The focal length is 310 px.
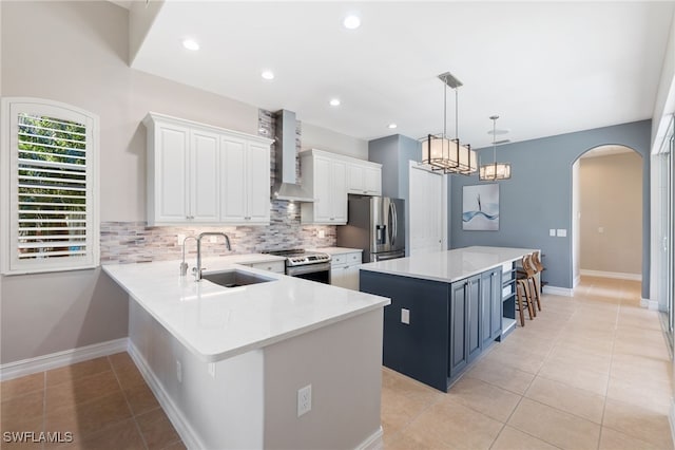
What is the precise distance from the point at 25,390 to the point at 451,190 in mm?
7299

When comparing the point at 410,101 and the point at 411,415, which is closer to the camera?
the point at 411,415

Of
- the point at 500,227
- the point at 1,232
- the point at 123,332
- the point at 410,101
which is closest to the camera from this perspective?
the point at 1,232

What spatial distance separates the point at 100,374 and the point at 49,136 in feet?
7.11

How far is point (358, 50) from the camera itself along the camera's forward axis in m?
2.82

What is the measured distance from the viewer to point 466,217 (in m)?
6.86

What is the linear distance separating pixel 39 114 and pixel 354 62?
2900 mm

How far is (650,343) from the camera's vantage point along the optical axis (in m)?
3.34

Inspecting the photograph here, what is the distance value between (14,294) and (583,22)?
5.23m

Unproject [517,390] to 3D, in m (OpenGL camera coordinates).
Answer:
(1.44, -1.33, -2.46)

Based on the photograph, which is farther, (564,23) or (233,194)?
(233,194)

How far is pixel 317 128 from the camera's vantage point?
5.09 m

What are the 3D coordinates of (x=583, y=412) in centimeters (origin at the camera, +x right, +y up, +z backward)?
(175, -133, -217)

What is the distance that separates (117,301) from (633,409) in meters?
4.54

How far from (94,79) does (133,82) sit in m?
0.33

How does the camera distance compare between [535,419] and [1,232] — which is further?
[1,232]

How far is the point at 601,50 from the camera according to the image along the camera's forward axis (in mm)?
2812

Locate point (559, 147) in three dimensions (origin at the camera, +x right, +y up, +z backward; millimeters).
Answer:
(4031, 1408, -5559)

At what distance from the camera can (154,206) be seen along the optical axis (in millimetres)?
3111

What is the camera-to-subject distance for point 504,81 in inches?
135

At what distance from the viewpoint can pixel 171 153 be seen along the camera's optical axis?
126 inches

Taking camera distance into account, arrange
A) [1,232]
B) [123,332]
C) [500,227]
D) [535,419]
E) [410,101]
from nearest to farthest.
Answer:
[535,419], [1,232], [123,332], [410,101], [500,227]

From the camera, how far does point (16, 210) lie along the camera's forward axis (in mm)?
2570
